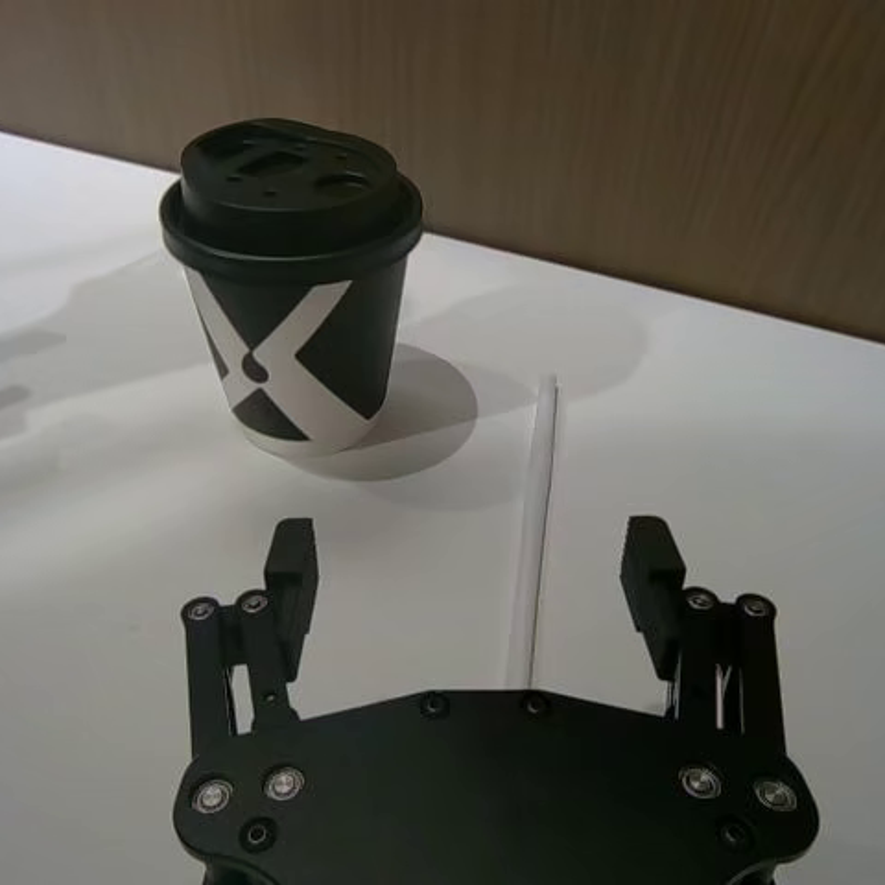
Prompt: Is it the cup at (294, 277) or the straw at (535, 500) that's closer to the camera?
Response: cup

